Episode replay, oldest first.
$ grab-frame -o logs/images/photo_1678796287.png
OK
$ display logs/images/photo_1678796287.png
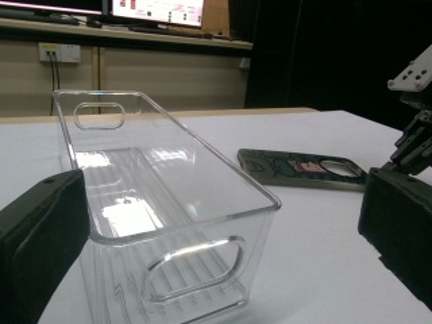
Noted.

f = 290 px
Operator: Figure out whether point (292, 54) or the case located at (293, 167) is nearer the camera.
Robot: the case located at (293, 167)
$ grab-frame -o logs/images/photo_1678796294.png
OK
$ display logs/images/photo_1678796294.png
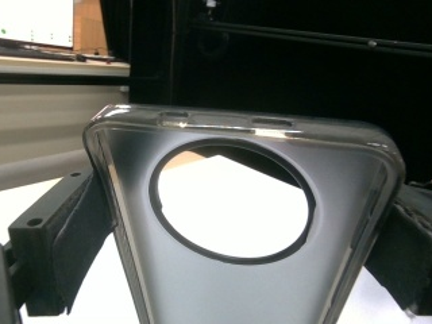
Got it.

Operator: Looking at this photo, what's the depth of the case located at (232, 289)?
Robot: 9.3 cm
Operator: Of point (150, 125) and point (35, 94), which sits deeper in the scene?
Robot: point (35, 94)
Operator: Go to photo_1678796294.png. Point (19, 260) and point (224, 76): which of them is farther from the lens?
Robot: point (224, 76)
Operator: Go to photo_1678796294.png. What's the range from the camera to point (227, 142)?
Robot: 7.0 cm
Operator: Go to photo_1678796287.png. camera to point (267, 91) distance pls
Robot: 162.5 cm
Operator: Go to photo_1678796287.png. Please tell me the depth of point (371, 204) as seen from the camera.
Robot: 8.8 cm
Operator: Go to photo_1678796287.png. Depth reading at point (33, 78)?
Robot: 126.1 cm
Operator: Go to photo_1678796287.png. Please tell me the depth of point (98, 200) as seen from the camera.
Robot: 26.6 cm
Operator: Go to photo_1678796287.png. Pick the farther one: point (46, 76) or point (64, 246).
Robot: point (46, 76)
